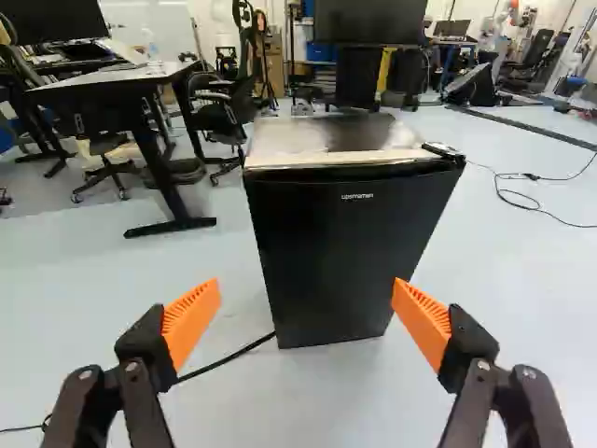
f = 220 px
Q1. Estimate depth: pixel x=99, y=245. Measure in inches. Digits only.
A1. 55.3

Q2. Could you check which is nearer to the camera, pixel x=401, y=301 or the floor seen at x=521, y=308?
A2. pixel x=401, y=301

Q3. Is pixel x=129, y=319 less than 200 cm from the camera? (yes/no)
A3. Yes.

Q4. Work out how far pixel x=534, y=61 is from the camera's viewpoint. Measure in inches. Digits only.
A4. 208.6

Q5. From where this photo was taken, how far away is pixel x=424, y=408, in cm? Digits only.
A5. 77.3

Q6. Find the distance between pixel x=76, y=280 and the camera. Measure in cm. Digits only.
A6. 118.8

